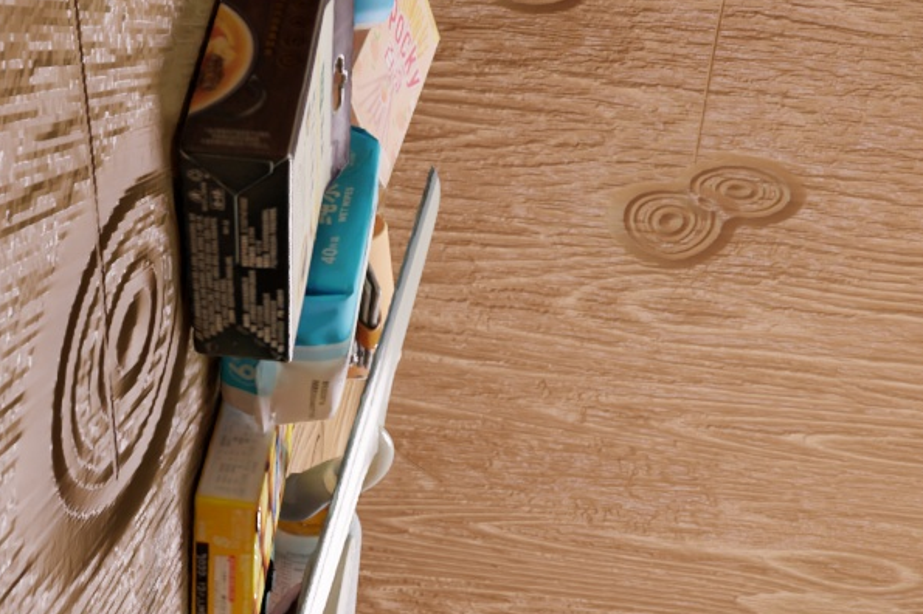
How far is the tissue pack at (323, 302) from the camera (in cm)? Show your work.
Endpoints: (378, 141), (230, 405)
Actual size ≈ 14.4 cm
Apparent size = √((378 - 230)² + (405 - 141)²) = 303 px
Focal length ≈ 1420 px
Depth = focal length · actual size / apparent size = 1420 · 14.4 / 303 = 67.5 cm
